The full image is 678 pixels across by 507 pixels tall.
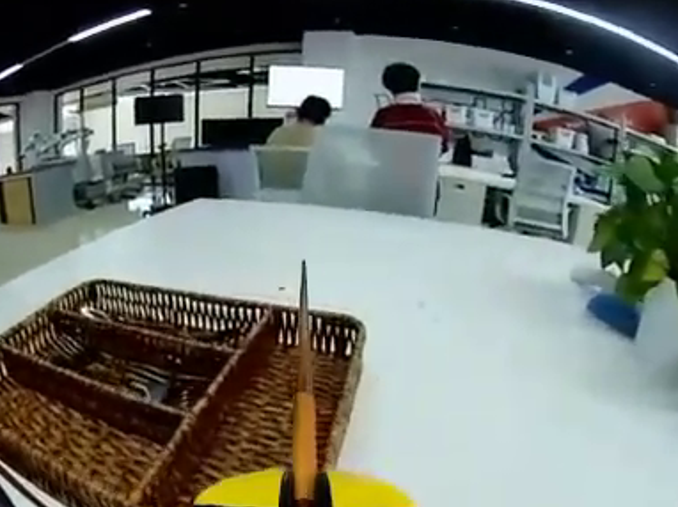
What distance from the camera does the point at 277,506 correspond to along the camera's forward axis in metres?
0.076

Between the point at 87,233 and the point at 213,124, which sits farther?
the point at 213,124

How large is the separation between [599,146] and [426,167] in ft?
8.984

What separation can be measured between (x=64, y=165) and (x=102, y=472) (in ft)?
17.773

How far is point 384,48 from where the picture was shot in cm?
460.3

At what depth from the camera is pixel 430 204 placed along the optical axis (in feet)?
3.654

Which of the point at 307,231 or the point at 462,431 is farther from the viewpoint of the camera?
the point at 307,231

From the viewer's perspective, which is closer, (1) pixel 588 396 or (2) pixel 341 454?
(2) pixel 341 454

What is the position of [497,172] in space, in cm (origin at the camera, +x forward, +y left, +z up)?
(412.8, -189.2, 99.7)

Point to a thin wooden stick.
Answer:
(302, 378)

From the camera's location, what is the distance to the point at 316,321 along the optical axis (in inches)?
14.30

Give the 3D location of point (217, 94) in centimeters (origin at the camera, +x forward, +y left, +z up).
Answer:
(520.7, 178.4, 250.3)

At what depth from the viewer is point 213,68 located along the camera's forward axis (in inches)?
200.02

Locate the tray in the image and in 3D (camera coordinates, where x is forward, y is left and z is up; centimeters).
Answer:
[75, 442], at (21.2, 20.5, -14.3)

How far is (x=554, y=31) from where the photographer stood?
3.276 meters

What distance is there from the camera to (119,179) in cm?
481.0

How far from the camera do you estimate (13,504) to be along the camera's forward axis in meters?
0.143

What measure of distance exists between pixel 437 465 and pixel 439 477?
0.043 ft

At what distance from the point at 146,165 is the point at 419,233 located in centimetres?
524.9
